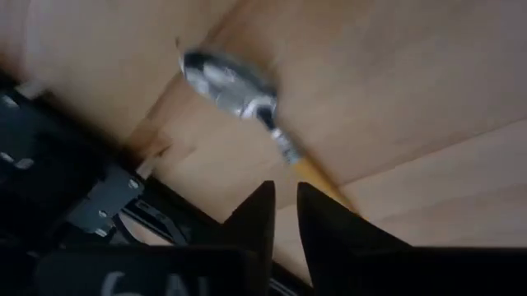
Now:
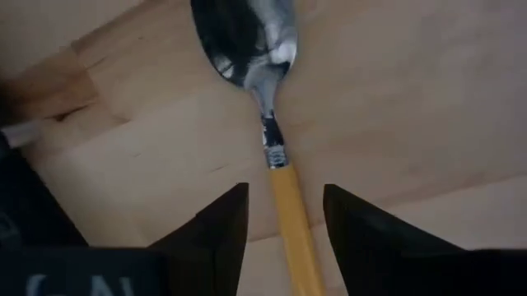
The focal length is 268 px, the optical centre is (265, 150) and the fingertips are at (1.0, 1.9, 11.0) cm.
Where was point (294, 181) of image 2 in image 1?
[310, 166]
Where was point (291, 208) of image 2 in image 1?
[315, 183]
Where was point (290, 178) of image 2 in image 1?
[306, 165]
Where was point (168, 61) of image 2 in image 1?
[201, 112]
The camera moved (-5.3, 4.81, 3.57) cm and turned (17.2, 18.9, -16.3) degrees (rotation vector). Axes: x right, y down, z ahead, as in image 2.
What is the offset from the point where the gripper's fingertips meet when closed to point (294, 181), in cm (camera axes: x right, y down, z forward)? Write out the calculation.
In image 1: (310, 166)
Lens distortion: small
Without the rotation = (310, 166) rotated by (-17.2, -18.9, 16.3) degrees = (202, 251)
Shift in x = 202 - 294 = -92 px
Pixels from centre = 202 - 265 = -63 px
Depth = (focal length * move right - pixels from centre * move ahead) / shift = (268 * (-5.3) - (-63) * 3.57) / (-92) = (-1420.4 - (-224.91)) / (-92) = -1195.49 / (-92) = 13.0 cm
Right of the camera = (x - centre x) * depth / focal length = (294 - 265) * 13.0 / 268 = 1.4 cm
Down from the camera = (y - centre y) * depth / focal length = (181 - 150) * 13.0 / 268 = 1.5 cm
Offset = (right, down, depth) - fingertips = (1.4, 1.5, 13.0) - (1.0, 1.9, 11.0) = (0.4, -0.4, 2.0) cm
Would closing now pinch that exact spot? no
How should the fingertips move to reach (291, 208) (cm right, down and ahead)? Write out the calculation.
In image 1: (315, 183)
Lens distortion: small
Without the rotation = (315, 183) rotated by (-17.2, -18.9, 16.3) degrees = (202, 271)
Shift in x = 202 - 291 = -89 px
Pixels from centre = 202 - 265 = -63 px
Depth = (focal length * move right - pixels from centre * move ahead) / shift = (268 * (-5.3) - (-63) * 3.57) / (-89) = (-1420.4 - (-224.91)) / (-89) = -1195.49 / (-89) = 13.4 cm
Right of the camera = (x - centre x) * depth / focal length = (291 - 265) * 13.4 / 268 = 1.3 cm
Down from the camera = (y - centre y) * depth / focal length = (208 - 150) * 13.4 / 268 = 2.9 cm
Offset = (right, down, depth) - fingertips = (1.3, 2.9, 13.4) - (1.0, 1.9, 11.0) = (0.3, 1.0, 2.4) cm
Would closing now pinch that exact spot? no
